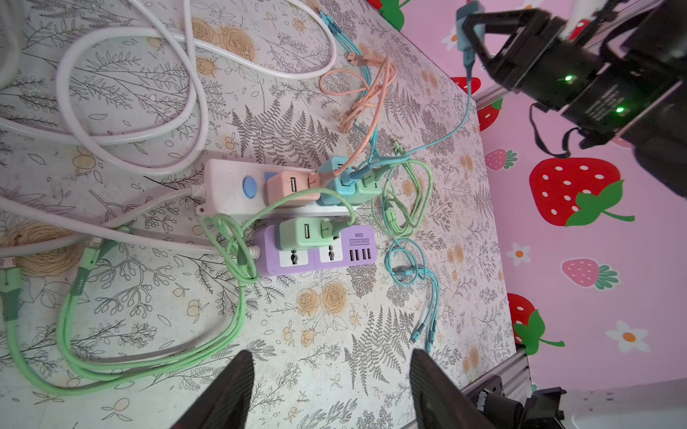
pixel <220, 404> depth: 67 millimeters
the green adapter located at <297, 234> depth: 212 millimeters
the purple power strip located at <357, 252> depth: 312 millimeters
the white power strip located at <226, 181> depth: 226 millimeters
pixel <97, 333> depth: 180 millimeters
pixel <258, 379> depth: 244 millimeters
